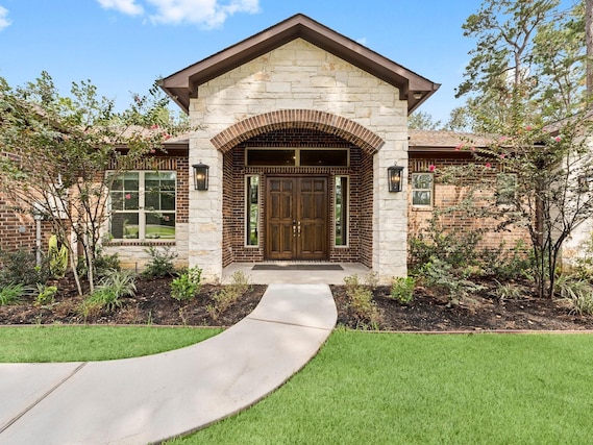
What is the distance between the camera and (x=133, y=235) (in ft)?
25.0

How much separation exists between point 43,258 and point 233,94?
4800 mm

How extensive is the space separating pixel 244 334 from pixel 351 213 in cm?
523

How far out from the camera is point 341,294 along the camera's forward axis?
5074 millimetres

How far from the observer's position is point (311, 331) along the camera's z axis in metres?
3.66

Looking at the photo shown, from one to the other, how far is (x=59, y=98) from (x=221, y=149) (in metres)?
2.48

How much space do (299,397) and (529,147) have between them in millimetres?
5206

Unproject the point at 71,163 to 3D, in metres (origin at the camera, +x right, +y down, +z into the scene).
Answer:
(-3.59, -0.95, 4.81)

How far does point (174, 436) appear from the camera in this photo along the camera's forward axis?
6.55 feet

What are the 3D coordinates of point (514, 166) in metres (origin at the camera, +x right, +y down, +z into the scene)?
(3.60, -0.93, 4.88)

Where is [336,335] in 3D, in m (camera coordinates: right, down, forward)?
(0.48, 1.36, 3.61)

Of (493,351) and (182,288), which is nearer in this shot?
(493,351)

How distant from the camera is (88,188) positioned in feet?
15.9

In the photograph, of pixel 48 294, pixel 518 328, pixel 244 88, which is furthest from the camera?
pixel 244 88

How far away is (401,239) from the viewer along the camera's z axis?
5768 millimetres

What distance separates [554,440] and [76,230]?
6.49 m

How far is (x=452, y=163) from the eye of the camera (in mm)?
7621

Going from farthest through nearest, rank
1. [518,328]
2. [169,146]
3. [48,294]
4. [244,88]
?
[169,146] > [244,88] > [48,294] > [518,328]

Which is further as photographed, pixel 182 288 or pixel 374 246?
pixel 374 246

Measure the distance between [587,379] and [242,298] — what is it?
13.7 feet

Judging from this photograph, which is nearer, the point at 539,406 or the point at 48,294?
the point at 539,406

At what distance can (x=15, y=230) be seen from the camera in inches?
235

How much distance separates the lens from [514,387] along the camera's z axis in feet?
8.43
